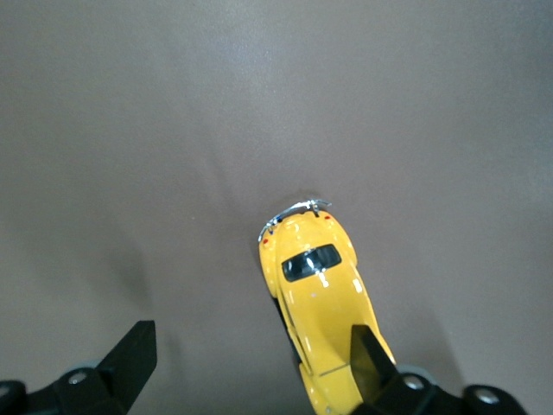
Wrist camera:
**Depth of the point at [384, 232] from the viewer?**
18.4 centimetres

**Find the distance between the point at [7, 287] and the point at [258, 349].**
13.6 centimetres

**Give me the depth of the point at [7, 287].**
17.3 centimetres

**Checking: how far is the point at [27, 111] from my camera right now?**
17.0 centimetres

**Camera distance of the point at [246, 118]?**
17.7 centimetres

